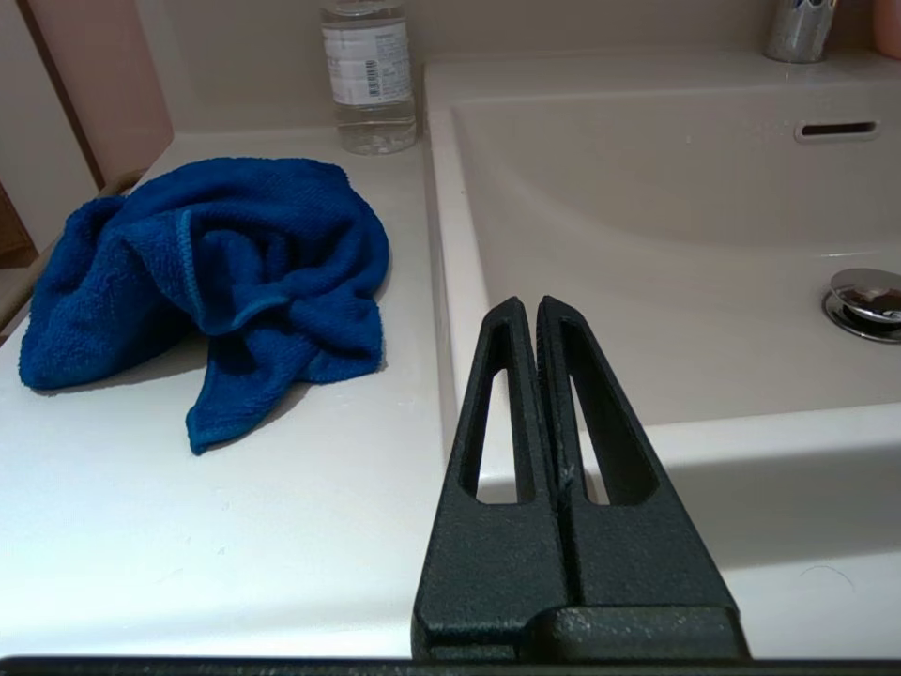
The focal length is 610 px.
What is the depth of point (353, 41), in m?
0.435
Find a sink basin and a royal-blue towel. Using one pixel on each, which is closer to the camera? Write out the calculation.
Sink basin: at (719, 236), depth: about 47.8 cm
Royal-blue towel: at (213, 272), depth: about 25.1 cm
Depths: 25.1 < 47.8
Closer to the camera: royal-blue towel
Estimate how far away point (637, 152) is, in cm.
44.9
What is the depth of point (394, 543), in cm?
20.1
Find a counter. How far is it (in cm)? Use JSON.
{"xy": [110, 525], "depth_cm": 20.9}
